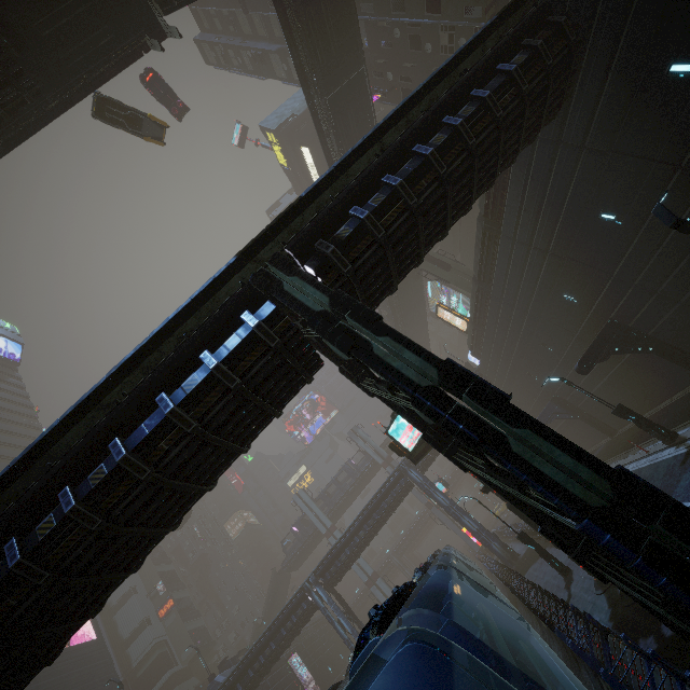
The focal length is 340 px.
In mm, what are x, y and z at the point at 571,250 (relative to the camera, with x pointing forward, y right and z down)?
(17812, 11717, -4871)

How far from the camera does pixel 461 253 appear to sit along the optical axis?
4153 cm

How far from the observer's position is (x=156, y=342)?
26.7 feet

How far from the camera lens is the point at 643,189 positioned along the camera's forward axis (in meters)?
13.5

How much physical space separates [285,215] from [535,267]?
17.0m

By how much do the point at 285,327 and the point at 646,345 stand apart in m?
19.7

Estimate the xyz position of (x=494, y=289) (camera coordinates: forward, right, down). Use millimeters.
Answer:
(24344, 10536, -3918)

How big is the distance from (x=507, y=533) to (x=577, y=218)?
32.5m

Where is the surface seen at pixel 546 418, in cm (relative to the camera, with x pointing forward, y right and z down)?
(2855, 1664, 611)

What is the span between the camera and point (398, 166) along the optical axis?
976cm

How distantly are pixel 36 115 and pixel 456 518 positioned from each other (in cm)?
3934

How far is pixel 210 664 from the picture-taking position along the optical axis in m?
69.9

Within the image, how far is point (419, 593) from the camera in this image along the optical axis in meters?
10.1

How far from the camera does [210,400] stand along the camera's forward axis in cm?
795

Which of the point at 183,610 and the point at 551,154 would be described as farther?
the point at 183,610

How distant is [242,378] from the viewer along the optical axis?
325 inches

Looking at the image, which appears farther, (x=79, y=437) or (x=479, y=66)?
(x=479, y=66)

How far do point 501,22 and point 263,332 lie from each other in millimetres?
12310

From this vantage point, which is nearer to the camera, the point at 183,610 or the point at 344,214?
the point at 344,214

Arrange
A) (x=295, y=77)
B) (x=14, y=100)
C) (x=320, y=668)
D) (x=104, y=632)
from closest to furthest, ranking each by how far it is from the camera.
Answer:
(x=14, y=100)
(x=295, y=77)
(x=320, y=668)
(x=104, y=632)

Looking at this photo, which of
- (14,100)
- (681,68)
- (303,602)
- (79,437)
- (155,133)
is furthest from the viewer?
(303,602)

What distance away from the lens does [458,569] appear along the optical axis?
664 inches

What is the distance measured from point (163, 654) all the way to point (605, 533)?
77.1m
